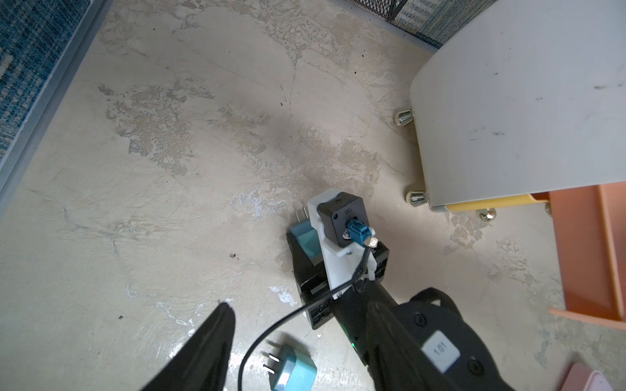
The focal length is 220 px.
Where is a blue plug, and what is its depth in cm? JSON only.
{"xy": [294, 371], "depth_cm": 25.4}
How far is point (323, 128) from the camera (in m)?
0.336
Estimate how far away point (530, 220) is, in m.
0.410
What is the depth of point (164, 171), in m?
0.275
